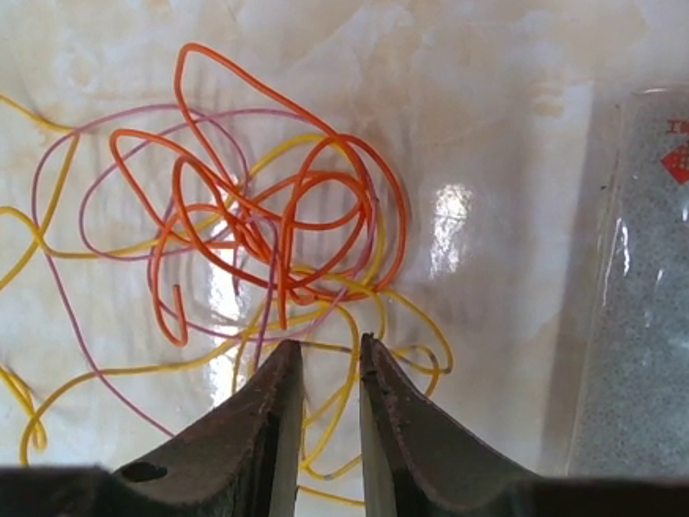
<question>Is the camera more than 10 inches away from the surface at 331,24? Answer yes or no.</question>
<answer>No.</answer>
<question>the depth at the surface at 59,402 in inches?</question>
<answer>8.9 inches.</answer>
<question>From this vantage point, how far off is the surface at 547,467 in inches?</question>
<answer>6.6 inches.</answer>
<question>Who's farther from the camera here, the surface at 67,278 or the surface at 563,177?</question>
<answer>The surface at 67,278.</answer>
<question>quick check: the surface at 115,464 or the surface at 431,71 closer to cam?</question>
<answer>The surface at 431,71.</answer>
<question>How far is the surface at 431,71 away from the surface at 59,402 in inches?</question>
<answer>6.9 inches.</answer>
